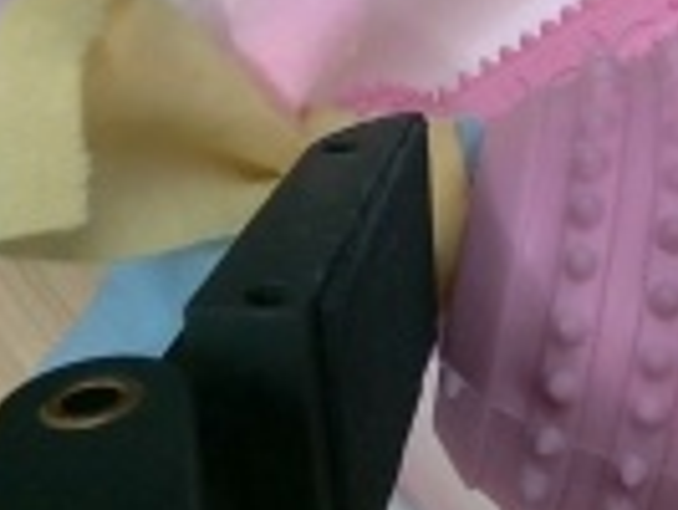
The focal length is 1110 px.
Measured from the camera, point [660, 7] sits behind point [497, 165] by 13 cm.
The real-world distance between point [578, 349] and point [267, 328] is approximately 3 cm.
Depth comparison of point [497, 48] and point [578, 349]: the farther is point [497, 48].
